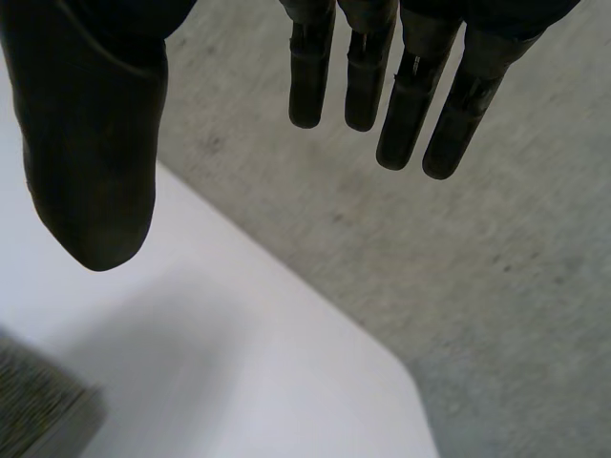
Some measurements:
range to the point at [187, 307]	31.7cm
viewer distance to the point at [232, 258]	46.0cm
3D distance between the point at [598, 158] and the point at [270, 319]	47.0cm
